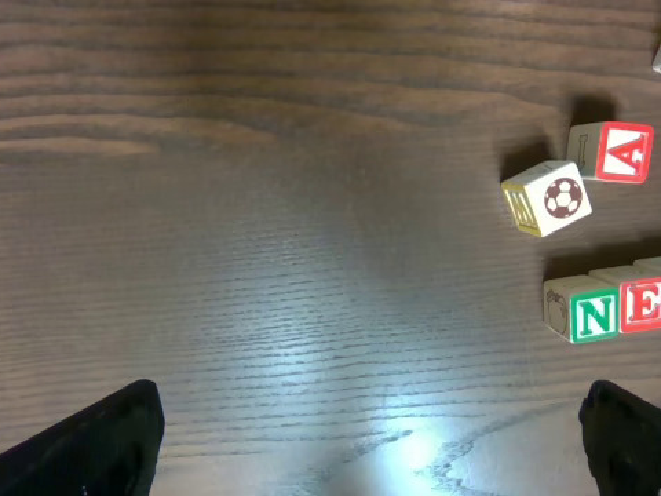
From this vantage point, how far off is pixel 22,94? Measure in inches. Close to 9.2 inches.
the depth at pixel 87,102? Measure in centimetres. The depth is 23.4 centimetres.
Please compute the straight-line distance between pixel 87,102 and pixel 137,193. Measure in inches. I get 2.0 inches.
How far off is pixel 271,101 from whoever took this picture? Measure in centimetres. About 23.7 centimetres from the camera.
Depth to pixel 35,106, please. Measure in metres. I'd estimate 0.234 metres.
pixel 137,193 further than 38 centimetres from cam No.
